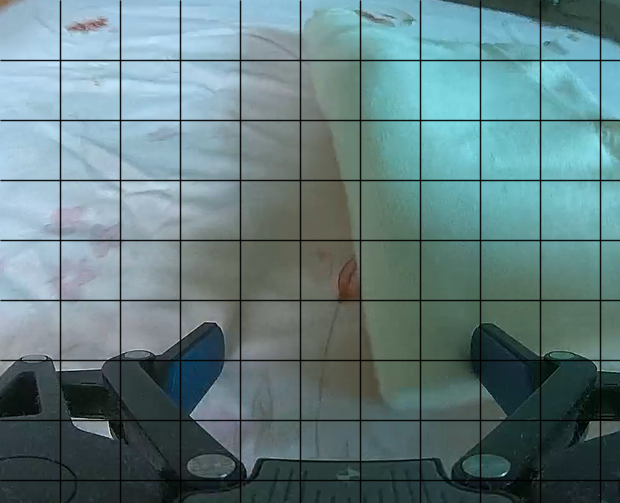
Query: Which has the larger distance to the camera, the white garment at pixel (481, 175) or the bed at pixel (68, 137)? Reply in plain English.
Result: Of the two, the white garment at pixel (481, 175) and the bed at pixel (68, 137), the farther is the bed.
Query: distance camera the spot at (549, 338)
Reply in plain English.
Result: The spot at (549, 338) is at a depth of 15.2 centimeters.
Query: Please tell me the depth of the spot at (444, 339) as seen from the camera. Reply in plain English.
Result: Looking through the camera, the spot at (444, 339) is about 14.9 centimeters away.
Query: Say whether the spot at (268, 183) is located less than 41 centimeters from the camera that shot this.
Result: yes
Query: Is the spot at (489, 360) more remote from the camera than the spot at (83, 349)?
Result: no
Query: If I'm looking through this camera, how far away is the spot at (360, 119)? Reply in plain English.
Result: The range from the camera to the spot at (360, 119) is 20.8 centimeters.
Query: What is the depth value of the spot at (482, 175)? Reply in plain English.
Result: From where the picture was taken, the spot at (482, 175) is about 19.4 centimeters away.
